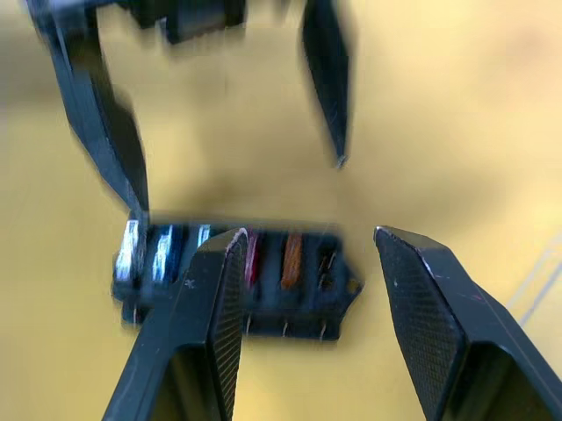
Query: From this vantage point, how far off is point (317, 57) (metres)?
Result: 0.132 m.
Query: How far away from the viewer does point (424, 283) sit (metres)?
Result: 0.069 m.
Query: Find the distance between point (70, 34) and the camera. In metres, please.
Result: 0.116 m.
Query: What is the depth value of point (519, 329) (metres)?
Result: 0.060 m.
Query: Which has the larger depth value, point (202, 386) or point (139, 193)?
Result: Point (139, 193).
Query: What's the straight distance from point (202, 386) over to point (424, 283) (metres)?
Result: 0.047 m.
